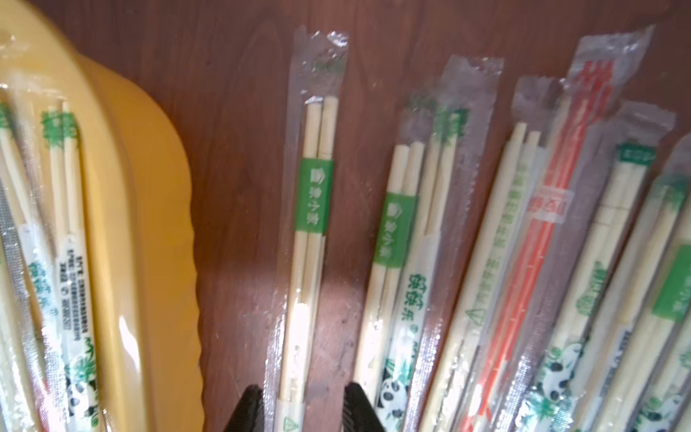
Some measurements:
What's the camera depth reading for pixel (290, 209) in cm? Answer in JSON. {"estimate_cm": 12.7}
Is pixel (417, 105) in excess of 10 cm from the lens? Answer in JSON. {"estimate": true}
How far is pixel (290, 209) away from pixel (370, 70) in cm? Answer in JSON. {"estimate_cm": 5.6}
How far back from the lens is pixel (370, 70) in cm? Answer in JSON. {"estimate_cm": 12.0}
Range to pixel (311, 86) in cm? Answer in JSON. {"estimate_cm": 12.0}
depth from camera for pixel (321, 27)
Measure in cm. Answer in JSON. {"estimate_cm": 11.7}
